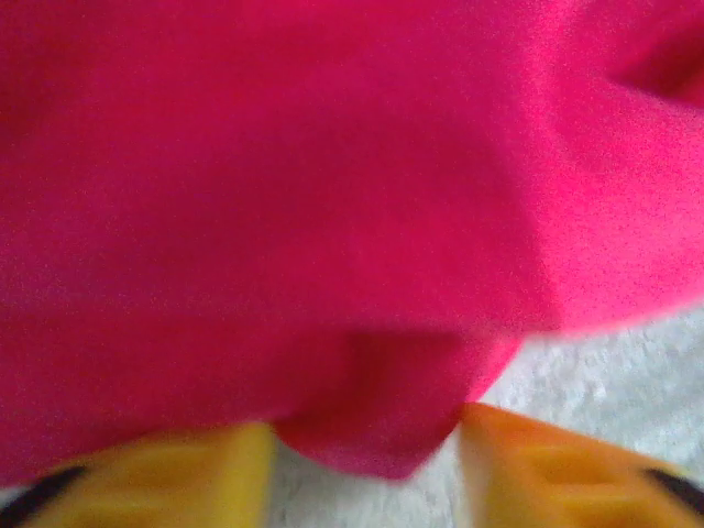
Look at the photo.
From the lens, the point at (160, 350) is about 0.079 metres away.
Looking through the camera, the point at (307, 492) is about 0.102 metres away.
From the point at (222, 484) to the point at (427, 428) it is 0.045 metres.
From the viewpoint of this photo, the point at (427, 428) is 0.094 metres away.
